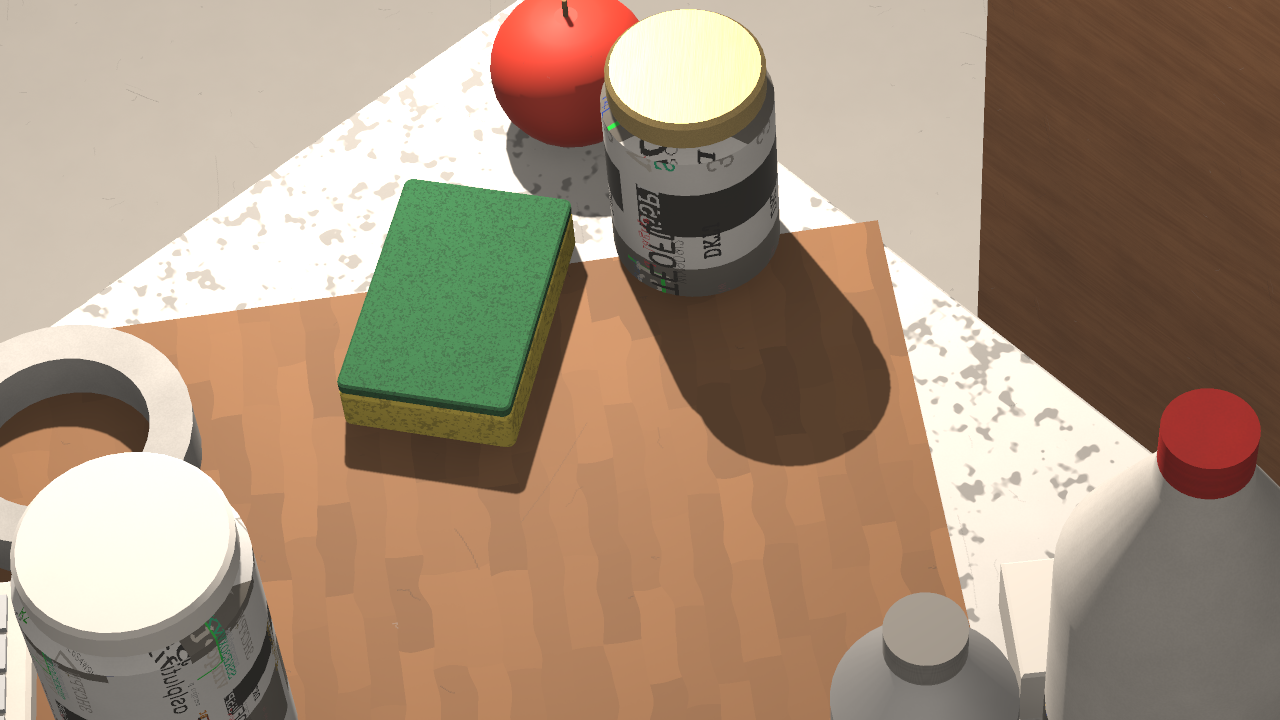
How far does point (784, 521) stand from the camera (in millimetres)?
1387

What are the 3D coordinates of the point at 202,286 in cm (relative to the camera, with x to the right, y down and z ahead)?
(-19.0, -3.2, 148.0)

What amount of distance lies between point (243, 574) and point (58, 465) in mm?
220

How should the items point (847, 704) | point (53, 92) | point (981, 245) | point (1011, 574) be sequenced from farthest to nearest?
point (53, 92), point (981, 245), point (1011, 574), point (847, 704)

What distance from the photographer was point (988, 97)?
1970 millimetres

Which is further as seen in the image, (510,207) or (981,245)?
(981,245)

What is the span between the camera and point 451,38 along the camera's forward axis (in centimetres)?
255.0

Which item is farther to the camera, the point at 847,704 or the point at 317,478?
the point at 317,478

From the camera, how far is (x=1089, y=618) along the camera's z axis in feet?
3.51

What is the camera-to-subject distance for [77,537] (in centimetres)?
122.6

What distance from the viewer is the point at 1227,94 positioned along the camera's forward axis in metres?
1.78

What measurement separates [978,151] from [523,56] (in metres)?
1.02

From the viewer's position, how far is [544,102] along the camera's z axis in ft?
4.83

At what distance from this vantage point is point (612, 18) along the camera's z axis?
1.48 m

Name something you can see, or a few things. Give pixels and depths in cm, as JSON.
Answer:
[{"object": "jar", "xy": [145, 597], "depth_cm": 120.8}]

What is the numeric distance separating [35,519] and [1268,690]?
44.9 cm

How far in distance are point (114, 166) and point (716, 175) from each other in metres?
1.18

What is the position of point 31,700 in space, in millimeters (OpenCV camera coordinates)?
(-240, 134, 1343)
